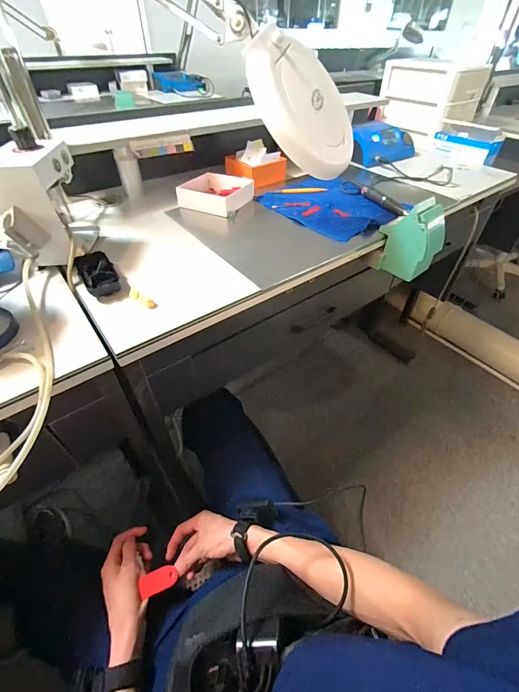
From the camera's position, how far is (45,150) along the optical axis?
0.49 m

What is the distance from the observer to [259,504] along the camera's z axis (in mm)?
529

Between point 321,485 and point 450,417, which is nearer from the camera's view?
point 321,485

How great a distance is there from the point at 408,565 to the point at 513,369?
973 mm

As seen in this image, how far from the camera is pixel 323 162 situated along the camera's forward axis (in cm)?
51.3

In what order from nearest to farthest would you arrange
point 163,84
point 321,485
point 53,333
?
point 53,333 → point 321,485 → point 163,84

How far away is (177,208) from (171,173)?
0.21m

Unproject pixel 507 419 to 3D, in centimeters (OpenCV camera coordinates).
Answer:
(102.1, 29.9, 132.1)

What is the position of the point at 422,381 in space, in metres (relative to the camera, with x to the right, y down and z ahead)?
(0.715, 0.152, 1.412)

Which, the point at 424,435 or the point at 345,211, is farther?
the point at 424,435

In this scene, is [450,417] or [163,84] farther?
[163,84]

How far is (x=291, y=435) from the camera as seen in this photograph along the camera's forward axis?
1.24 meters

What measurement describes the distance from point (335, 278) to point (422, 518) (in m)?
0.87

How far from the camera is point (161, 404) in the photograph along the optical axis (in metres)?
0.56

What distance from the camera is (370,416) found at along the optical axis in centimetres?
126.2

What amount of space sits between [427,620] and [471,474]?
1.01 metres

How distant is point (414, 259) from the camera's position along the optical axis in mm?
630

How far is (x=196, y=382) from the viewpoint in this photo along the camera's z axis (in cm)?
59.9

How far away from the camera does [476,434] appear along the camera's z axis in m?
1.27

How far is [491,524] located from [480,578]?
196mm

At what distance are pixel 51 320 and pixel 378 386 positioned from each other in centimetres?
124.5

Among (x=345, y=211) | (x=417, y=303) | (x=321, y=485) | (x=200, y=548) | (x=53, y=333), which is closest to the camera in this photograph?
(x=53, y=333)

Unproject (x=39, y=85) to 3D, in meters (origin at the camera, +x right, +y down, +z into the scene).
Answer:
(-1.118, -1.329, 1.636)
